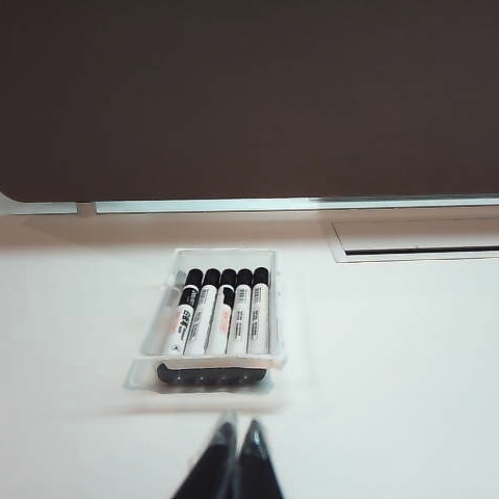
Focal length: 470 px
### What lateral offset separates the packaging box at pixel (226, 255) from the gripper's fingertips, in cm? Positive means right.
-5.6

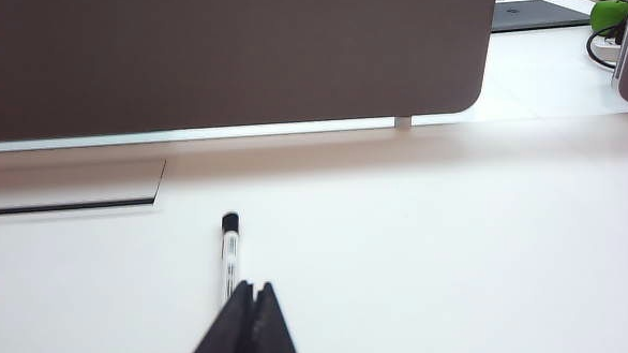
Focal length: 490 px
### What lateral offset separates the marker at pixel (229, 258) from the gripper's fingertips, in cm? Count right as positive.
-6.3

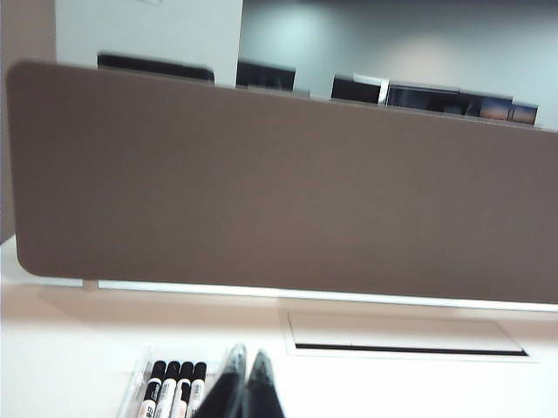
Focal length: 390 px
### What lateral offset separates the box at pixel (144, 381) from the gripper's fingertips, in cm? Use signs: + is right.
-15.9

